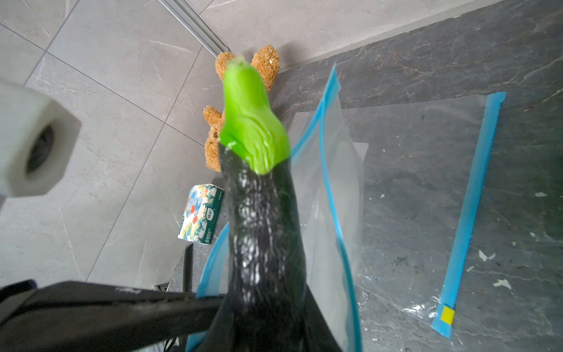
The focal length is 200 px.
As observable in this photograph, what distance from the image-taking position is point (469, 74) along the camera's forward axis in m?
0.268

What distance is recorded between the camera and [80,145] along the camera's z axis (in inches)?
18.27

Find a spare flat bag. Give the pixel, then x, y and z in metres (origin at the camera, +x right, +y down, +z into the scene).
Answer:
[427, 182], at (0.203, 0.007, 0.255)

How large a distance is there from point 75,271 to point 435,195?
0.755 meters

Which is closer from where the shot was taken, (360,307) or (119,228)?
(360,307)

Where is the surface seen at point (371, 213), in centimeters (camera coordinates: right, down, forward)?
(14.5, 4.9, 28.4)

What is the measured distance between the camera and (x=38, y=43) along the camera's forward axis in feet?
1.324

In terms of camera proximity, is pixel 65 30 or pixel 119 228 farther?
pixel 119 228

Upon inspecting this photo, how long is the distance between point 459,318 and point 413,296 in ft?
0.128

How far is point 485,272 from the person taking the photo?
0.197 meters

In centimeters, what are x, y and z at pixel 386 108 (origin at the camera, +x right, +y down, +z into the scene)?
(19.3, -10.6, 32.7)

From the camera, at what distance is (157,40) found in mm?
540

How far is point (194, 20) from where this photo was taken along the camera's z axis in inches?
22.60

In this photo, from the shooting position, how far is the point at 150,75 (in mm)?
538

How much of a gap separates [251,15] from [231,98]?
0.563m

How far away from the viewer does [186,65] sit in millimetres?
596

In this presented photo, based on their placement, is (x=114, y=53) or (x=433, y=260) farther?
(x=114, y=53)

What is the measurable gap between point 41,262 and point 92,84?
398 millimetres

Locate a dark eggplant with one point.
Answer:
[261,228]
